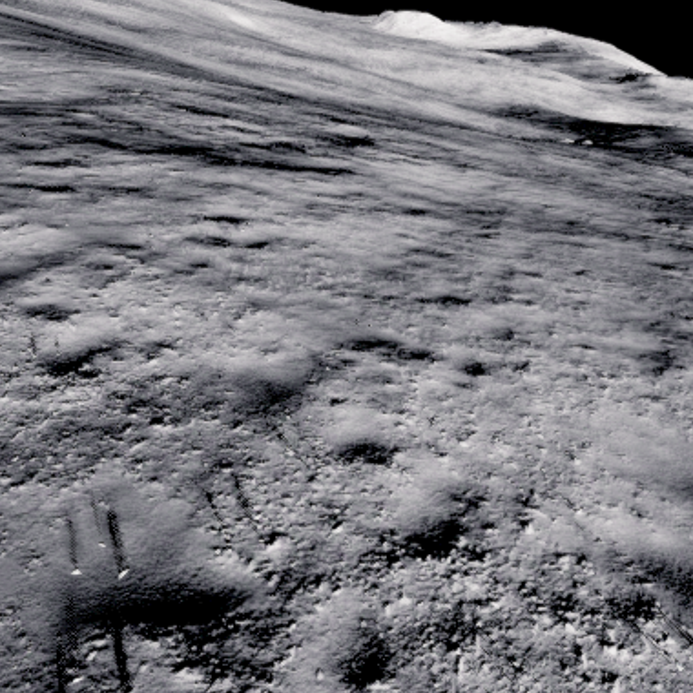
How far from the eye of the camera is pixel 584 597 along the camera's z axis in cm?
516

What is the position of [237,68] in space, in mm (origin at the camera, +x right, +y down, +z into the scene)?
(-12258, -31416, 61487)

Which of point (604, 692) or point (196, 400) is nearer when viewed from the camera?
point (604, 692)

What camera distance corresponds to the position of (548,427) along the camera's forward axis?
22.8ft

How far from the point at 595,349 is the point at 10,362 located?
25.5 ft

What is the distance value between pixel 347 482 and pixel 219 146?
1152 cm

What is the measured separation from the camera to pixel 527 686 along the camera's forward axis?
14.5 feet

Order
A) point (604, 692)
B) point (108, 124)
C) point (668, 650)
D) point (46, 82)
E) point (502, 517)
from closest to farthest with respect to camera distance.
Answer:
1. point (604, 692)
2. point (668, 650)
3. point (502, 517)
4. point (108, 124)
5. point (46, 82)

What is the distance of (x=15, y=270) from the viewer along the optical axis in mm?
7447

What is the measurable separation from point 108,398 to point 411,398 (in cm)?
328

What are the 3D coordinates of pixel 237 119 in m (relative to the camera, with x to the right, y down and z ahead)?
(-3.43, -7.17, 17.37)

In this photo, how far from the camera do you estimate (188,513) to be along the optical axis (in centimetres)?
484

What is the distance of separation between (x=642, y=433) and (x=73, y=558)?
6224mm

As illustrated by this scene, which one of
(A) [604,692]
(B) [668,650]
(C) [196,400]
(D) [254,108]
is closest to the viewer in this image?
(A) [604,692]

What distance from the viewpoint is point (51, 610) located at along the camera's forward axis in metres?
4.00

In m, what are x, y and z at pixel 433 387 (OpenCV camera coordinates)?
(0.98, 0.43, 7.07)

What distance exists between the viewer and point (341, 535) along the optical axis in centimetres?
503

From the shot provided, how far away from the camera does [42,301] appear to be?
691 cm

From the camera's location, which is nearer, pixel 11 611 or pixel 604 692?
pixel 11 611

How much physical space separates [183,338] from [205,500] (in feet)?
8.10

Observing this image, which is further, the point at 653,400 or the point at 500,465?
the point at 653,400

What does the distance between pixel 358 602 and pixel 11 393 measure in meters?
3.86

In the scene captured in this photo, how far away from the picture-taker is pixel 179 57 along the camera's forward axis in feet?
180
